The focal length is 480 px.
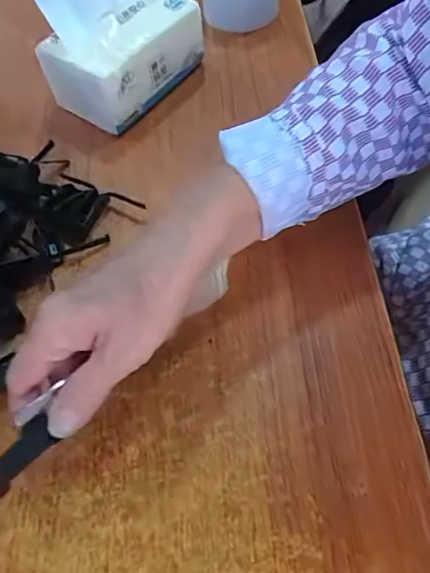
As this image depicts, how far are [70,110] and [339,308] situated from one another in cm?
31.1

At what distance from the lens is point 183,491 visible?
11.91 inches

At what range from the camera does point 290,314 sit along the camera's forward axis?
0.351 meters

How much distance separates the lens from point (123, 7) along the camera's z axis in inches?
15.86

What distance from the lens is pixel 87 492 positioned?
0.998 ft

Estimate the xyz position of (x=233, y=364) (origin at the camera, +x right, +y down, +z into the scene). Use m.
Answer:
(0.013, 0.052, 0.338)

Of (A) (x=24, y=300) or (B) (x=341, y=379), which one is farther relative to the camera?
(A) (x=24, y=300)

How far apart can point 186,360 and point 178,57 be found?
11.27 inches

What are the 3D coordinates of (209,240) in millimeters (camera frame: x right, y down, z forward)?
(-3, -27, 274)

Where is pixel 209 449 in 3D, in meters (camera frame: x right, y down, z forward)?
(-0.004, 0.099, 0.312)

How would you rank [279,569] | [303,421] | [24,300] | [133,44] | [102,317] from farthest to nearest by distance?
[133,44] → [24,300] → [303,421] → [279,569] → [102,317]

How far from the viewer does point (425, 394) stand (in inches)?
14.22

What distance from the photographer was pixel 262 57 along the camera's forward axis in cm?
48.9

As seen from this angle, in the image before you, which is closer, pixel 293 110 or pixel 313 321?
pixel 293 110

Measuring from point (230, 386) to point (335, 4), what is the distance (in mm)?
647

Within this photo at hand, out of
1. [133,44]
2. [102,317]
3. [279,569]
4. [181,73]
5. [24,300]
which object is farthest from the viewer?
[181,73]

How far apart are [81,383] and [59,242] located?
16.7 centimetres

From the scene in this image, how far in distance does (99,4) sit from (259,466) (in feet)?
1.269

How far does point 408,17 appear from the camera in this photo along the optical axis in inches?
11.06

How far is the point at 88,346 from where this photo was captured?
0.266 m

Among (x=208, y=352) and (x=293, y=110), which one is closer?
(x=293, y=110)

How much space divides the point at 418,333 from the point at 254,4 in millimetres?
403

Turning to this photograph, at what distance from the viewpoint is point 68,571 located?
0.288m
